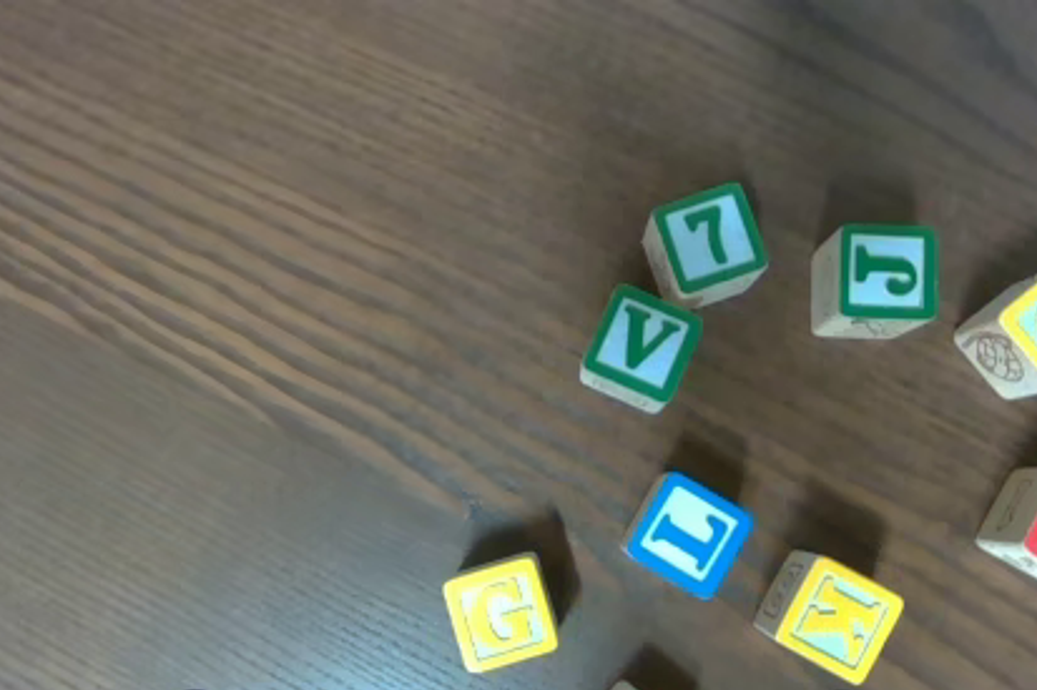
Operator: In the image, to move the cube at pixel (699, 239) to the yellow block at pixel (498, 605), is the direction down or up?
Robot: Down.
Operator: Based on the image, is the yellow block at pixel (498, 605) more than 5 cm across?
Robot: No.
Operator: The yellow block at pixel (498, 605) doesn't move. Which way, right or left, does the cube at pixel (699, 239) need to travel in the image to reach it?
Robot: Left.
